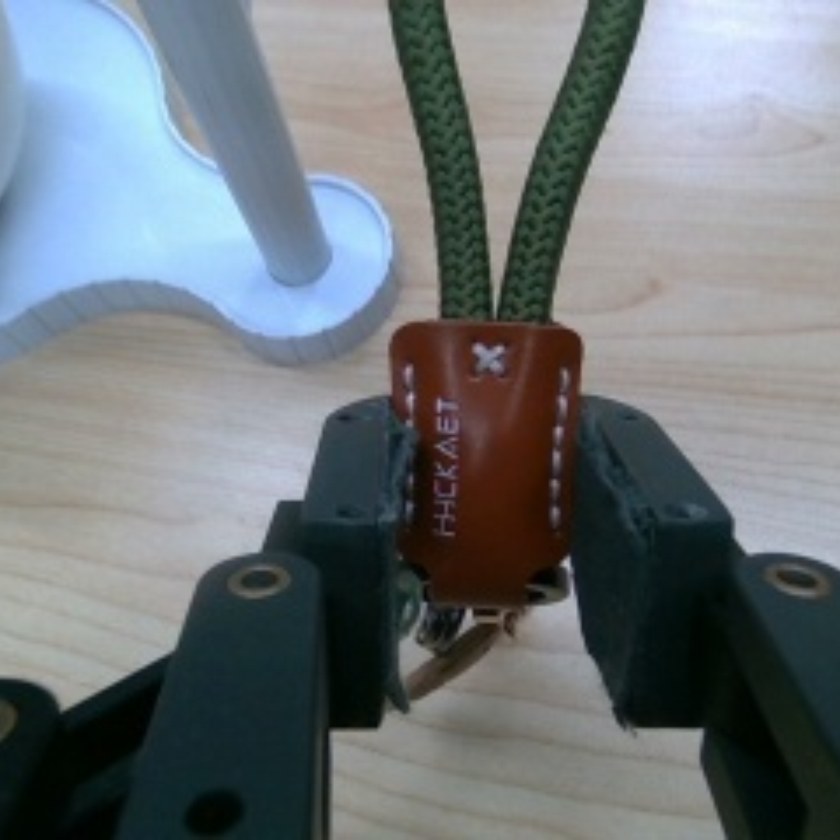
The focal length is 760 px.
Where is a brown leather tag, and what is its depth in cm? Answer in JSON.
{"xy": [481, 372], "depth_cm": 8.0}
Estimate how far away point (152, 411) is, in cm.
23.0
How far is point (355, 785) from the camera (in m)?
0.184
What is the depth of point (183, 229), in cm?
23.9
